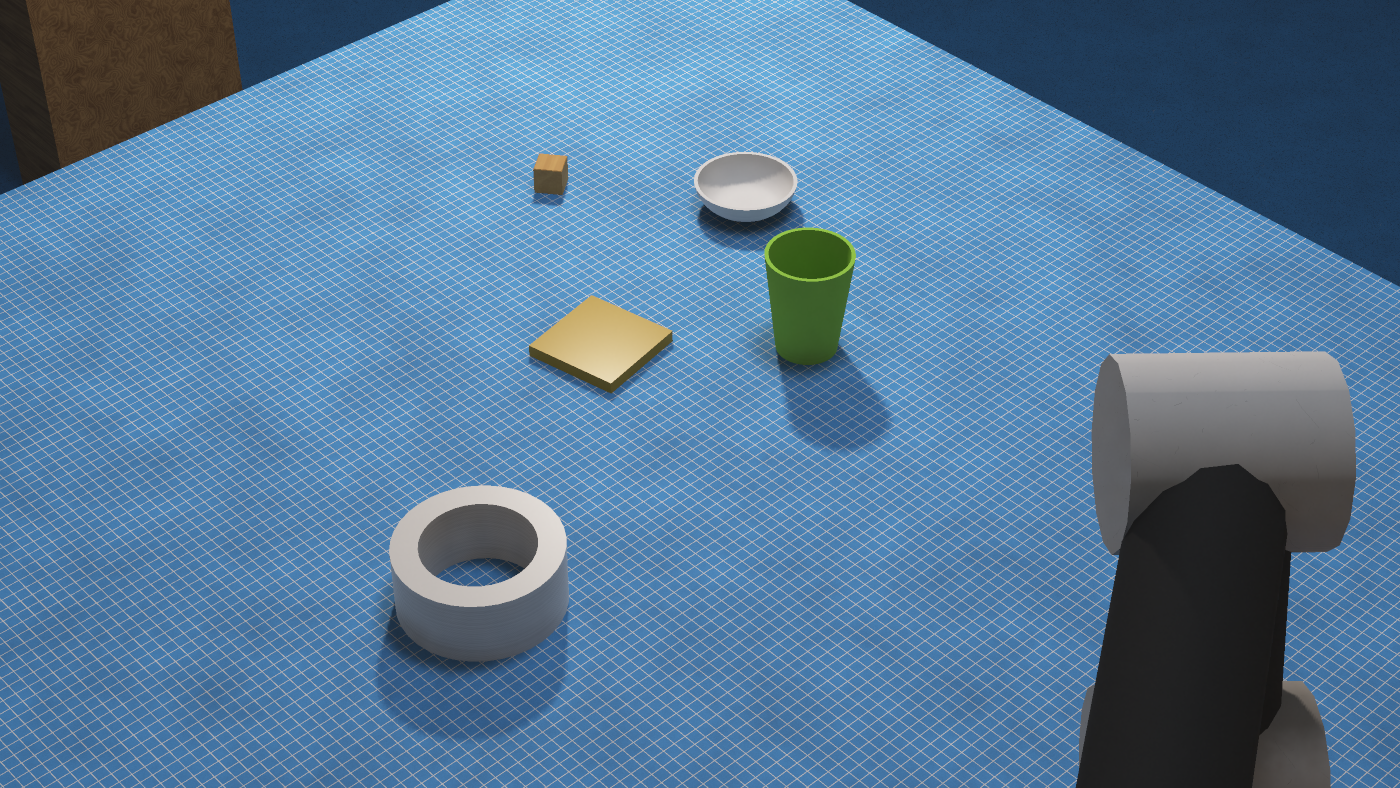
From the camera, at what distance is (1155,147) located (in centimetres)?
305.1

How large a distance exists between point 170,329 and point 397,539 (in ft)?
1.132

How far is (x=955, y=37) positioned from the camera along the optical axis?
326.8cm

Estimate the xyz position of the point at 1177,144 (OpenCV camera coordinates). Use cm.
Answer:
(63.5, -33.2, 305.7)

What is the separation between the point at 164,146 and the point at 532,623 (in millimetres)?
660

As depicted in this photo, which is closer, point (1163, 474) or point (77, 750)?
point (1163, 474)

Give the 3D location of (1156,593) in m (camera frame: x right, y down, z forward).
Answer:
(0.208, 0.091, 1.048)

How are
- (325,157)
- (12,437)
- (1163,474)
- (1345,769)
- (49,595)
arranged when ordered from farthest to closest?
(325,157) > (12,437) > (49,595) > (1345,769) > (1163,474)

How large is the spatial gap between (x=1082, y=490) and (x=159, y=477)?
0.630m

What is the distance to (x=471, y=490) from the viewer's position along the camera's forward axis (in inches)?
58.67

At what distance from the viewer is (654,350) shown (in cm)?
167.1

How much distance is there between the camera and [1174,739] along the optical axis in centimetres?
100.0

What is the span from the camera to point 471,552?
150.6cm

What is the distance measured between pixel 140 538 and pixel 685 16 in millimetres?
769

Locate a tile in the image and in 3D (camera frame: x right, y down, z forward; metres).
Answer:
(601,343), at (-0.072, -0.037, 1.671)

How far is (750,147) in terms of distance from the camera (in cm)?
188.8

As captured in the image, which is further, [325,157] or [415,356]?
[325,157]

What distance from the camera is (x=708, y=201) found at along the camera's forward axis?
1785 mm
